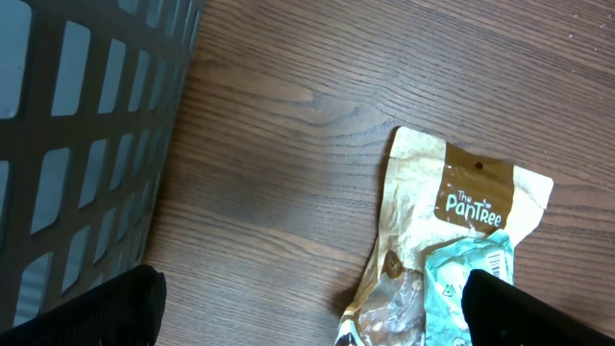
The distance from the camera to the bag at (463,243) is 24.4 centimetres.
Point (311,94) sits 25.3 centimetres from the camera.
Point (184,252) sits 27.5 centimetres from the camera.
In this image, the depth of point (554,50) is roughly 25.4 centimetres.
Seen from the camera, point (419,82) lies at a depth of 25.5 centimetres.
